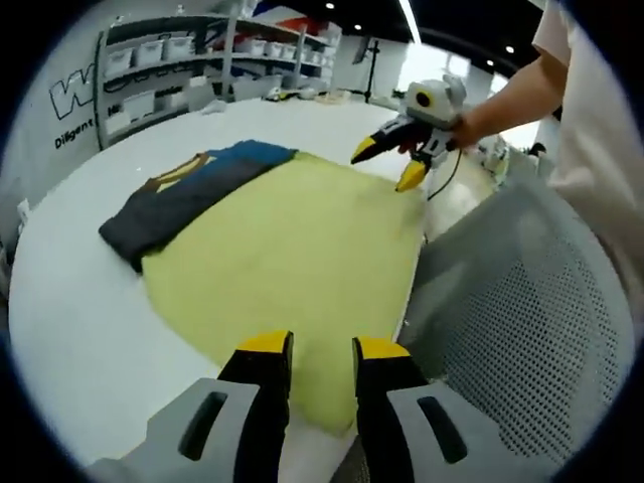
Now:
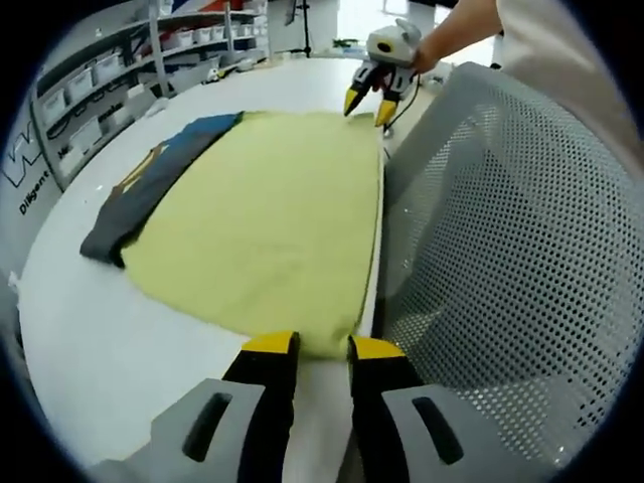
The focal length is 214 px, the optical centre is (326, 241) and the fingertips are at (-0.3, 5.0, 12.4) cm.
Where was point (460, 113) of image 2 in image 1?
[507, 221]
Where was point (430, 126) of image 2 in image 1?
[476, 228]
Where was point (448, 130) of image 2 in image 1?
[492, 236]
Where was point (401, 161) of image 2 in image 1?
[438, 253]
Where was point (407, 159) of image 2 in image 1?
[444, 253]
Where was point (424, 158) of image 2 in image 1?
[462, 257]
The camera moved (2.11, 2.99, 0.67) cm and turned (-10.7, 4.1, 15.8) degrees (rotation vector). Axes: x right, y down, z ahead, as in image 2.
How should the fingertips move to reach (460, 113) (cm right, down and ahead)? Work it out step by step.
In image 1: (507, 221)
Lens distortion: too large to triangulate
Depth by eye ≈ 13.6 cm
Right of the camera ≈ 11.9 cm
Down from the camera ≈ -11.3 cm
Offset = (right, down, depth) − fingertips = (11.9, -11.3, 13.6) − (-0.3, 5.0, 12.4) = (12.2, -16.3, 1.2) cm
Between the fingers? no
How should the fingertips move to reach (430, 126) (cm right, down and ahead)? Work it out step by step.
In image 1: (476, 228)
Lens distortion: too large to triangulate
Depth by eye ≈ 18.1 cm
Right of the camera ≈ 10.9 cm
Down from the camera ≈ -12.0 cm
Offset = (right, down, depth) − fingertips = (10.9, -12.0, 18.1) − (-0.3, 5.0, 12.4) = (11.2, -17.0, 5.7) cm
Between the fingers? no
